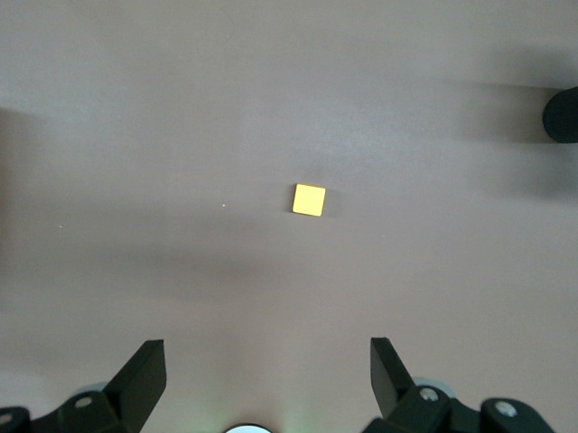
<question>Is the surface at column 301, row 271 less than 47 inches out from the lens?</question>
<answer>yep</answer>
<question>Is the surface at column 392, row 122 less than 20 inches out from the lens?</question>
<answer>nope</answer>
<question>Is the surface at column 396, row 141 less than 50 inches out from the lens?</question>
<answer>yep</answer>
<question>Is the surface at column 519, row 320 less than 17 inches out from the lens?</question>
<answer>nope</answer>
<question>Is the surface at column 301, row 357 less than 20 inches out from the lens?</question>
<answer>nope</answer>
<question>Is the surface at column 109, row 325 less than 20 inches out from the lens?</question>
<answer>nope</answer>
